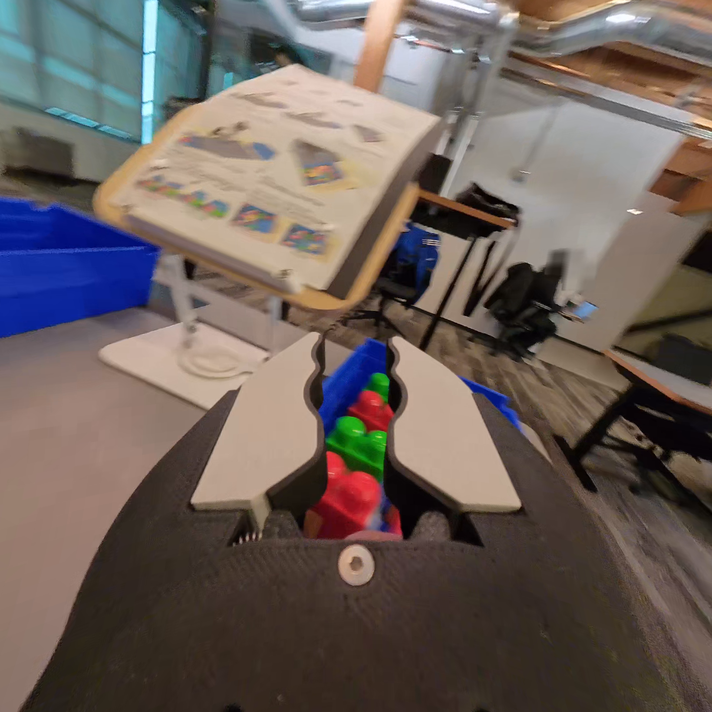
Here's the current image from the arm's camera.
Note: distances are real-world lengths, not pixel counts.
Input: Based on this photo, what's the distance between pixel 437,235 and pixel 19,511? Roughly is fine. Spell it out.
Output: eleven feet
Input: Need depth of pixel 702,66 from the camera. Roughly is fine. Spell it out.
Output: eight feet
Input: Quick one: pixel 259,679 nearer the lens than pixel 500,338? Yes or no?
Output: yes
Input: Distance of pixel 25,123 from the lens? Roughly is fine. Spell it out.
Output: twelve feet
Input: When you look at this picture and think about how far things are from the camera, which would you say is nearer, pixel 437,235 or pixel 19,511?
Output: pixel 19,511
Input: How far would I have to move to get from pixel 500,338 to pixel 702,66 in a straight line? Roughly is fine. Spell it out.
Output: nine feet
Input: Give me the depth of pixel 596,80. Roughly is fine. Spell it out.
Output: nine feet
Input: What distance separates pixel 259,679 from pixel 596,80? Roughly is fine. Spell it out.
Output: fifteen feet
